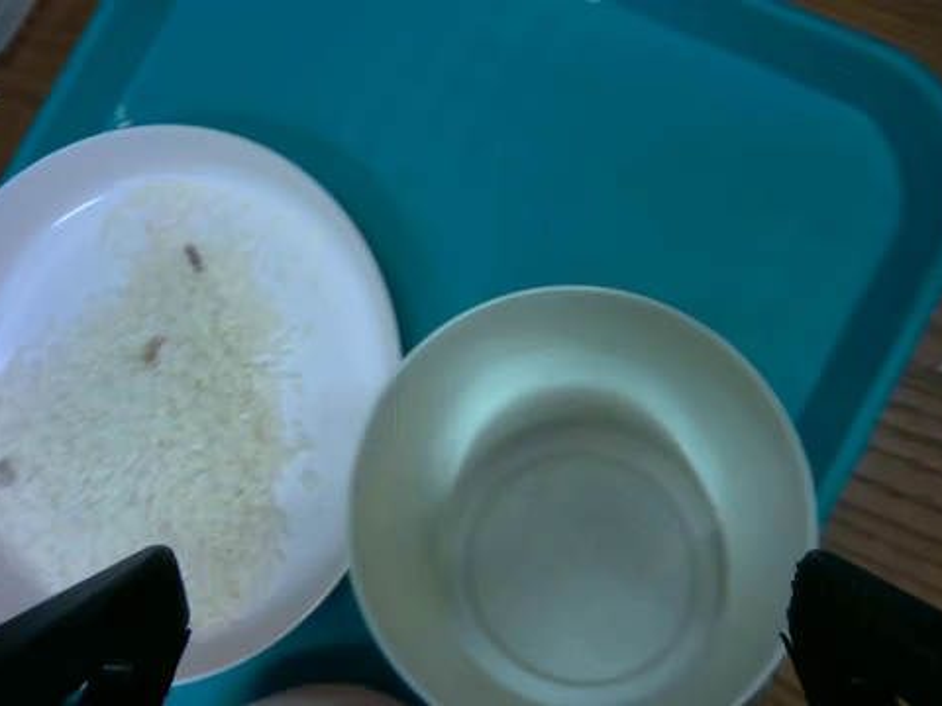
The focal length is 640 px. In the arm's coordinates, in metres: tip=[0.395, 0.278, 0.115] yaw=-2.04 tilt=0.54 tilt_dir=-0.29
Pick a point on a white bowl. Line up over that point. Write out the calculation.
White bowl: at (583, 526)
Going straight down, the gripper lands at: (523, 493)
Offset right in the picture ≈ 0.019 m
Offset up in the picture ≈ -0.011 m
Picture right, in the arm's axes = (cos(yaw), sin(yaw)) = (cos(-2.04), sin(-2.04)) = (-0.452, -0.892)
Picture up, in the arm's axes = (-sin(yaw), cos(yaw)) = (0.892, -0.452)
Move = offset right × picture right + offset up × picture up = 0.019 × (-0.452, -0.892) + (-0.011) × (0.892, -0.452) = (-0.018, -0.012) m
New position = tip + move = (0.395, 0.278) + (-0.018, -0.012) = (0.377, 0.266) m
Length of the move = √((-0.018)² + (-0.012)²) = 0.022 m
Lined up to begin with (within 0.02 m)? 0.022 ≥ 0.02, so no
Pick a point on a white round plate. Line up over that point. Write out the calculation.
White round plate: at (22, 267)
Going straight down, the gripper lands at: (523, 493)
Offset right in the picture ≈ -0.188 m
Offset up in the picture ≈ 0.079 m
Picture right, in the arm's axes = (cos(yaw), sin(yaw)) = (cos(-2.04), sin(-2.04)) = (-0.452, -0.892)
Picture up, in the arm's axes = (-sin(yaw), cos(yaw)) = (0.892, -0.452)
Move = offset right × picture right + offset up × picture up = -0.188 × (-0.452, -0.892) + 0.079 × (0.892, -0.452) = (0.155, 0.132) m
New position = tip + move = (0.395, 0.278) + (0.155, 0.132) = (0.550, 0.410) m
Length of the move = √(0.155² + 0.132²) = 0.204 m
Lined up to begin with (within 0.02 m)? 0.204 ≥ 0.02, so no
